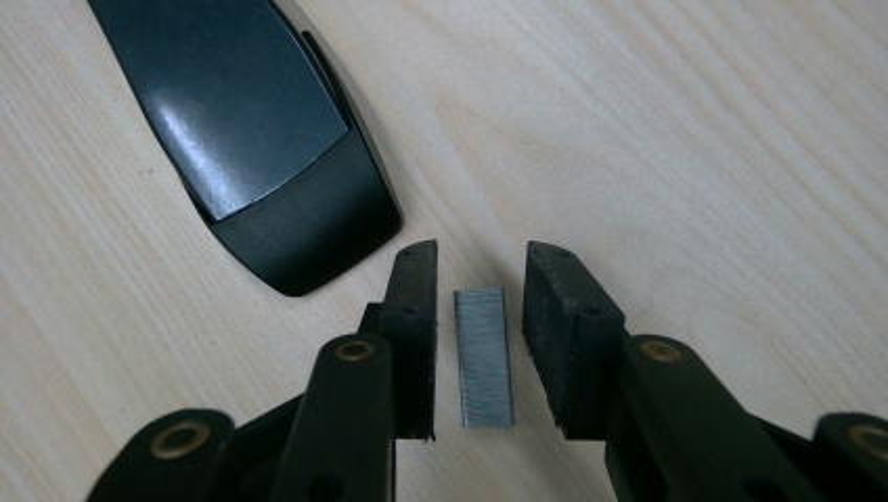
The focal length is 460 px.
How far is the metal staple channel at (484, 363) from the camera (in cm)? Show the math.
Physical span ≈ 3.3 cm
Edges: (479, 289), (489, 425)
Span in the image = √((489 − 479)² + (425 − 289)²) = 136 px
Depth = focal length × physical span ÷ span in the image = 460 × 3.3 ÷ 136 = 11.2 cm
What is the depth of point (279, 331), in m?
0.127
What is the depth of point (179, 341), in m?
0.129
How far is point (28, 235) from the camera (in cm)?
13.6
